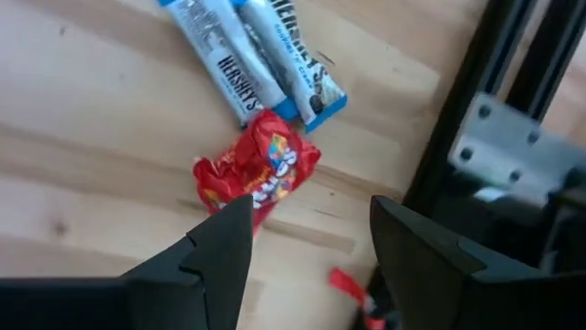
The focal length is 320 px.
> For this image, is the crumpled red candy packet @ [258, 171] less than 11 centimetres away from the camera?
No
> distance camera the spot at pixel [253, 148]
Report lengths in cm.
Somewhere near 16.9 centimetres.
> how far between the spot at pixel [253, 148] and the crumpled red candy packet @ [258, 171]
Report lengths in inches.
It's about 0.5 inches.
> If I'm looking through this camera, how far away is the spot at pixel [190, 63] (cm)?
The depth is 16.9 centimetres.
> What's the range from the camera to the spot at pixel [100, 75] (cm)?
15.7 centimetres or so.
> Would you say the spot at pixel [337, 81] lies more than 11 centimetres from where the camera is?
Yes
